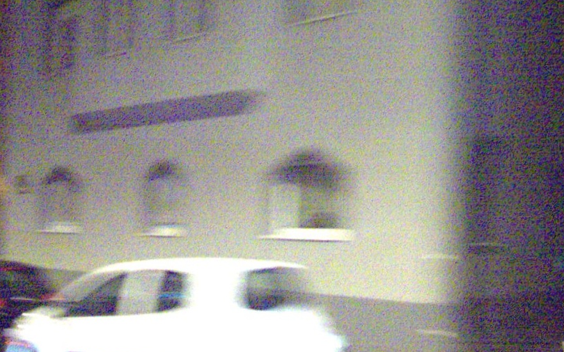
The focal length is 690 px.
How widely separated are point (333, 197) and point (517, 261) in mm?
3222

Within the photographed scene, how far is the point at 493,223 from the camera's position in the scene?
10610 millimetres

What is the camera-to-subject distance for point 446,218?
902 centimetres

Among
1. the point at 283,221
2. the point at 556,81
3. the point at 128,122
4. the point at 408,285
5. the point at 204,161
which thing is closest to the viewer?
the point at 408,285

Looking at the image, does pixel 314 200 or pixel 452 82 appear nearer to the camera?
pixel 452 82

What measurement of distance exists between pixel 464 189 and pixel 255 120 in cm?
314

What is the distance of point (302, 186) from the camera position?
10.5 meters

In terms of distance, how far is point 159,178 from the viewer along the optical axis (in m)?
12.0

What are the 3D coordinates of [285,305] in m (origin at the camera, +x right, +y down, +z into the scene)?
(0.03, 1.17, 6.38)

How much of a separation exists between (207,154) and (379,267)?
3.42 meters

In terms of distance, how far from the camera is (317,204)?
1045 centimetres

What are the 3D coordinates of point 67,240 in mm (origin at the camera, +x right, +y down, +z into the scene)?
(-4109, 1198, 12962)

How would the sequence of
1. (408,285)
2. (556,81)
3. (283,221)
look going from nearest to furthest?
(408,285) < (283,221) < (556,81)

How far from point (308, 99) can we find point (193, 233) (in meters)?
2.82

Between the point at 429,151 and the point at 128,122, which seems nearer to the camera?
the point at 429,151

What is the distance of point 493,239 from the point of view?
1060 cm

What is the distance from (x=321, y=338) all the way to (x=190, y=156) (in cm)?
536

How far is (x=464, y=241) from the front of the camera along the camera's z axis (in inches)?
373

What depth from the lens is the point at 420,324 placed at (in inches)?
344

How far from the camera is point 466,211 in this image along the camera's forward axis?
9.32 m

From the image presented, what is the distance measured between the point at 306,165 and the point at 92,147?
14.5 feet

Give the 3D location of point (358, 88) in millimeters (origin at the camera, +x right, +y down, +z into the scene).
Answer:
(988, -1111, 9537)

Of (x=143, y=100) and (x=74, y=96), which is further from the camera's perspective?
(x=74, y=96)
